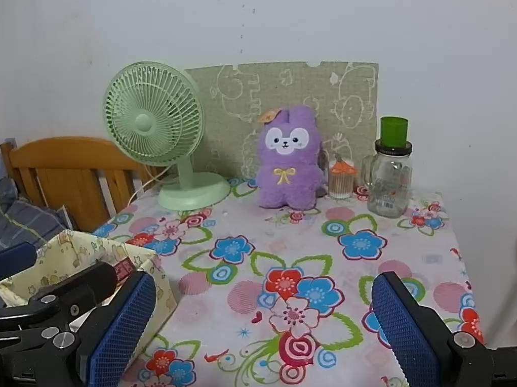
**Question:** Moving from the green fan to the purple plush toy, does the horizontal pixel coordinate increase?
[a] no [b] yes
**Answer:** [b]

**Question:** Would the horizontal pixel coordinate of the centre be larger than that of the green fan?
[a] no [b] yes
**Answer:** [b]

